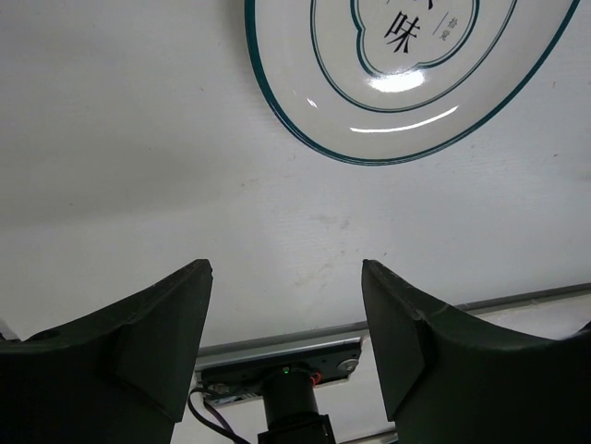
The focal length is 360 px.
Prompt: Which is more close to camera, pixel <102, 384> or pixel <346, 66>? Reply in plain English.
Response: Pixel <102, 384> is closer.

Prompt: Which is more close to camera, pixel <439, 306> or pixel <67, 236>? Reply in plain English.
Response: Pixel <439, 306> is closer.

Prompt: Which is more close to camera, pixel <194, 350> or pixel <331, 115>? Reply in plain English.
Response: Pixel <194, 350> is closer.

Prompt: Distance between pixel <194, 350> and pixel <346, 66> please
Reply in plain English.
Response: I get 166 mm.

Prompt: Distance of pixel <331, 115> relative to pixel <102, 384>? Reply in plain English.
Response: Just about 189 mm.

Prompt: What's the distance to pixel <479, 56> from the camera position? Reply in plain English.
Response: Roughly 215 mm.

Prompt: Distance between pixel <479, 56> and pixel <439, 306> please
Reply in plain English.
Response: Just about 189 mm.

